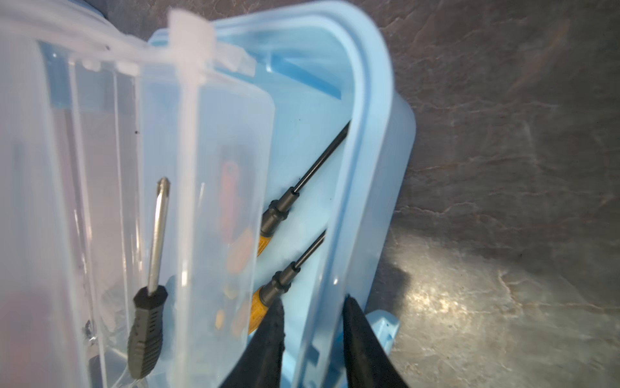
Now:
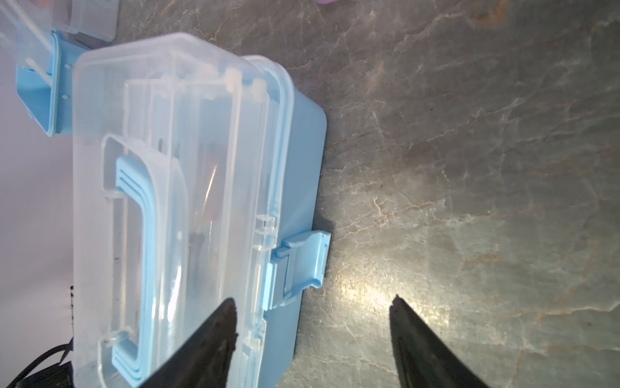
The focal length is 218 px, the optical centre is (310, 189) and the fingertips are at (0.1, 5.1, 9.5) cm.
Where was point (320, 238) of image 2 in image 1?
[384, 327]
